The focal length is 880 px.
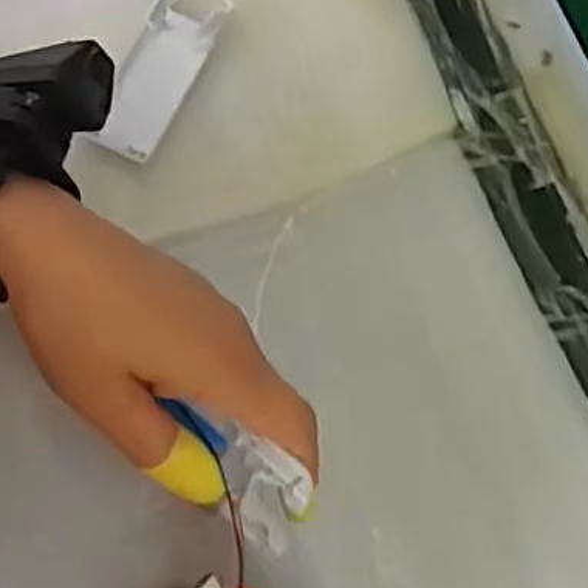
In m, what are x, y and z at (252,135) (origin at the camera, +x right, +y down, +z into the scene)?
(-0.021, -0.081, 0.444)

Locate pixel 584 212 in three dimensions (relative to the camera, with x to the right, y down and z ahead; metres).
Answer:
(0.146, -0.044, 0.477)

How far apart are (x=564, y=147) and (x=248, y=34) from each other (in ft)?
0.575

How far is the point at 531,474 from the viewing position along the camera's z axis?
444mm

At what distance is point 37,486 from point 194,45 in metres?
0.230

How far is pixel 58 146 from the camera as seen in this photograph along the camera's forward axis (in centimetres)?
33.0

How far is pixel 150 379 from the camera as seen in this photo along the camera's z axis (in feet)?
0.997

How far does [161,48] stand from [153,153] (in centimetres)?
6.0

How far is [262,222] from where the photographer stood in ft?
1.446

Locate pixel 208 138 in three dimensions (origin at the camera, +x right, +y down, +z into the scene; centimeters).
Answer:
(-4.3, -7.8, 43.8)

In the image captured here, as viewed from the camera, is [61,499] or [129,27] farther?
[129,27]

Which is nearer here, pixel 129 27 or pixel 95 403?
pixel 95 403

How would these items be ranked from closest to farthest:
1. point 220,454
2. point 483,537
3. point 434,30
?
point 220,454 → point 483,537 → point 434,30

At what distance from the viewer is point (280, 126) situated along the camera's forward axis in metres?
0.447

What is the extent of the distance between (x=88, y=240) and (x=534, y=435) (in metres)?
0.241

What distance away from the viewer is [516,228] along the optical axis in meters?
0.469

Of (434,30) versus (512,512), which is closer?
(512,512)

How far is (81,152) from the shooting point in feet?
1.368

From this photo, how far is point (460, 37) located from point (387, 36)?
0.047 meters

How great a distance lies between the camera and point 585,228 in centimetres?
47.4

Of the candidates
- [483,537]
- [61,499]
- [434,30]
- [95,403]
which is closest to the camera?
[95,403]

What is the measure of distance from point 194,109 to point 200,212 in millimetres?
54

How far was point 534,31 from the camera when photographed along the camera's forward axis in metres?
0.501
